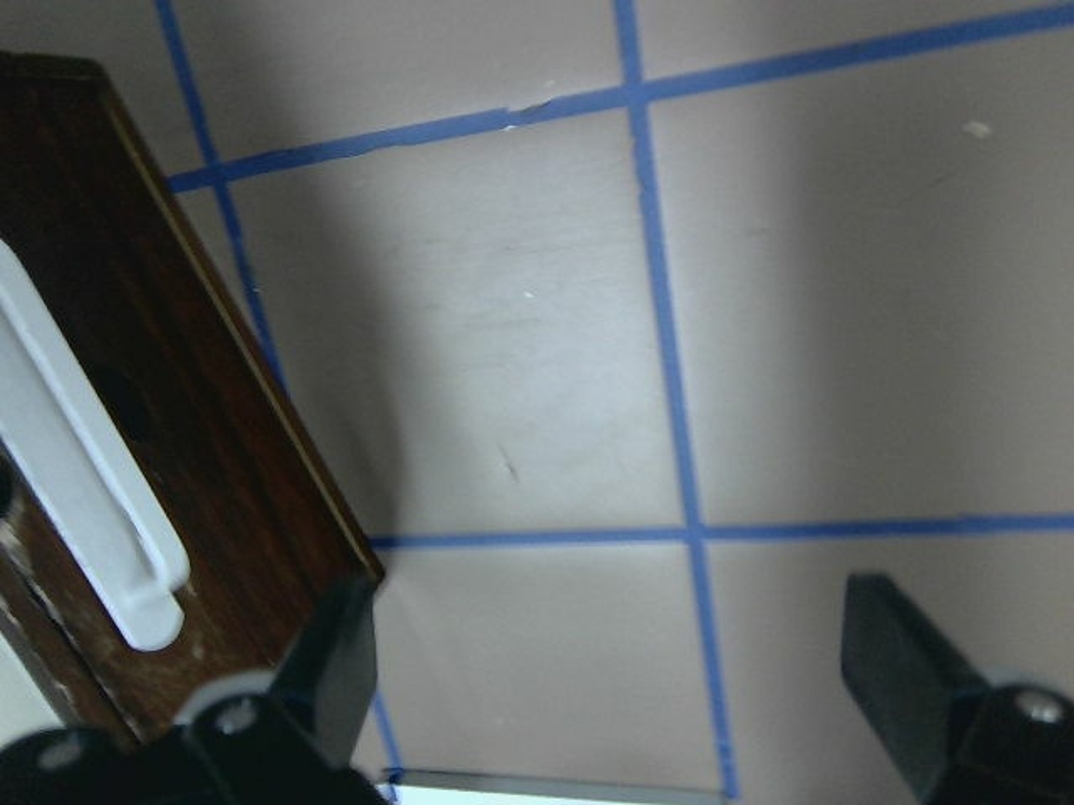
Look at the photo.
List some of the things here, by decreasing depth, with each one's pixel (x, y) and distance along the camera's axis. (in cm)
- white flat panel: [581, 663], 49.6 cm
- white flat panel: [799, 738], 47.7 cm
- white flat panel: [465, 336], 43.2 cm
- white flat panel: [126, 37], 41.4 cm
- white flat panel: [272, 74], 40.3 cm
- dark brown wooden box: [86, 208], 38.5 cm
- white flat panel: [873, 277], 37.0 cm
- white plastic handle: [54, 426], 31.0 cm

